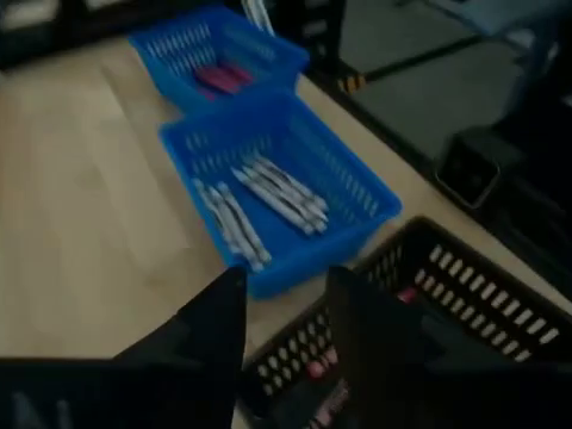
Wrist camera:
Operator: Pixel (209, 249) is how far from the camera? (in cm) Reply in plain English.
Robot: The z-distance from the camera to pixel (209, 249) is 28.7 cm.
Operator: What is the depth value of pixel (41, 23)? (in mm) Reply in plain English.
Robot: The range from the camera to pixel (41, 23) is 463 mm.
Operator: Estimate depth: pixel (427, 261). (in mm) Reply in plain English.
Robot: Pixel (427, 261) appears at a camera distance of 250 mm.
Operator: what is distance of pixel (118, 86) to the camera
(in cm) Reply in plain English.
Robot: Along the camera's viewing axis, pixel (118, 86) is 42.1 cm out.
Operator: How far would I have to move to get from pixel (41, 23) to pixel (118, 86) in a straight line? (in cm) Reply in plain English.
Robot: The straight-line distance between pixel (41, 23) and pixel (118, 86) is 16.1 cm.
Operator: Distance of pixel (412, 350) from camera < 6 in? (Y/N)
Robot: Y
